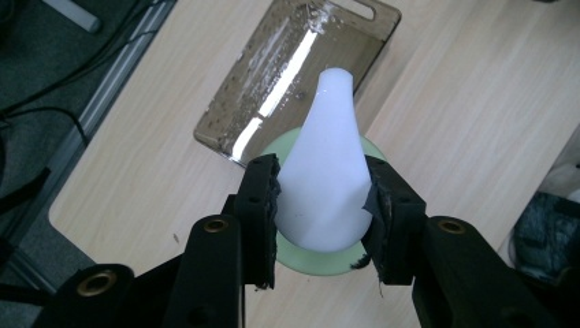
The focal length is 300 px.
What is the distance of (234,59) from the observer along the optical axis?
1.510 feet

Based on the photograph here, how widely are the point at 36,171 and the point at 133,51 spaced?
2.093 ft

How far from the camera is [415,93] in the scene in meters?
0.412

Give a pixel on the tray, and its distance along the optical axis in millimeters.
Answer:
(274, 88), 444 millimeters

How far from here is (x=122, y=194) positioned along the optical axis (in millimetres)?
473

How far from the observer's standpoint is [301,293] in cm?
41.6

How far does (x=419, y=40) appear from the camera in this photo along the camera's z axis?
418 millimetres

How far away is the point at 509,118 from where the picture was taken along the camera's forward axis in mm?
390

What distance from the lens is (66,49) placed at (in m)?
1.224

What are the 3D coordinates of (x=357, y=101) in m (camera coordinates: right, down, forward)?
(0.096, -0.089, 0.424)

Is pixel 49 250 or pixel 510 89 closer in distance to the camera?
pixel 510 89

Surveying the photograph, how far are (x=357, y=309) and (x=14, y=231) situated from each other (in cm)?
145.6

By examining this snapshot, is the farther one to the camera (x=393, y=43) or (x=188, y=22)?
(x=188, y=22)

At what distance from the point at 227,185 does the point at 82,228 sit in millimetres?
256

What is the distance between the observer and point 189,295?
50mm

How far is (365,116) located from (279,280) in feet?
0.865

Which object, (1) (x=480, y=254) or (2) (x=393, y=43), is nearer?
(1) (x=480, y=254)

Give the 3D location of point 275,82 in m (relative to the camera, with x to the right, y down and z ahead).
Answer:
(-0.022, -0.122, 0.444)
